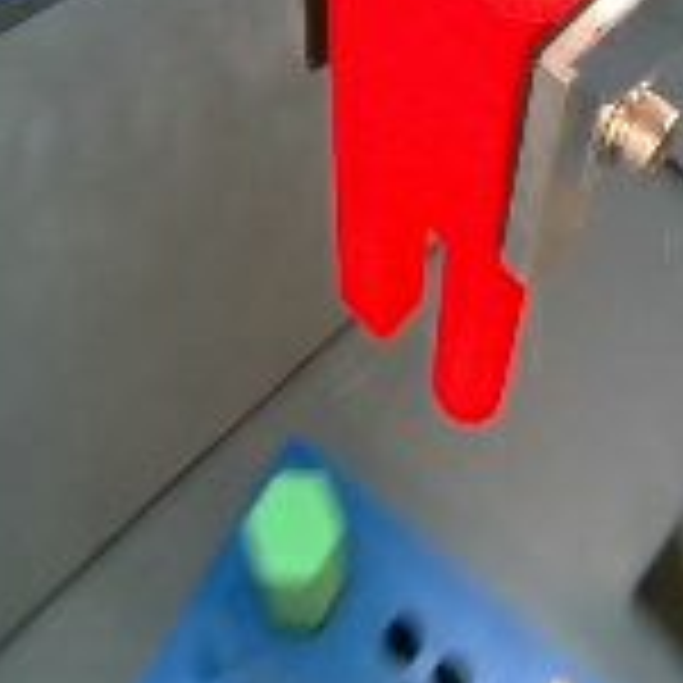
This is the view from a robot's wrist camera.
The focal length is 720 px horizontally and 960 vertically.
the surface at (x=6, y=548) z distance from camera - 15in
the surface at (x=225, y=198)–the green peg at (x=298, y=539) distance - 7in
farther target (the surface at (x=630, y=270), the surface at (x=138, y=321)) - The surface at (x=630, y=270)
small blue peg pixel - Can't see any small blue peg
